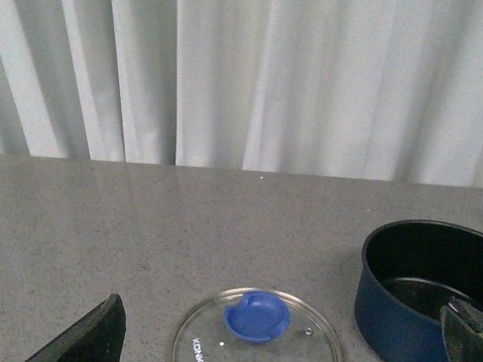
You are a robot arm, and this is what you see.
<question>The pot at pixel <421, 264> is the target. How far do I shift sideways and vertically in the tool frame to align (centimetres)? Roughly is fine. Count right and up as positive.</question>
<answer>+20, -20</answer>
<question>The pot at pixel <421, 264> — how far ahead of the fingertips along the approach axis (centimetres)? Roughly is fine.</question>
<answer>31</answer>
